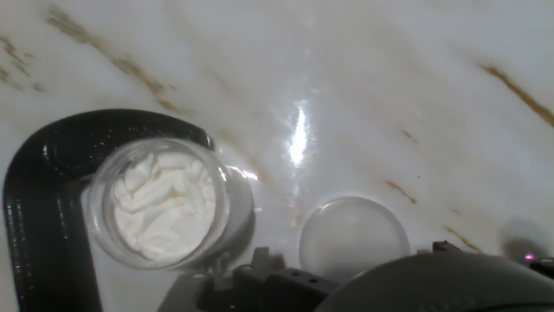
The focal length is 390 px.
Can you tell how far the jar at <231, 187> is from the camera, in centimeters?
20.6 cm

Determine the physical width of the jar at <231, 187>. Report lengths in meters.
0.074 m

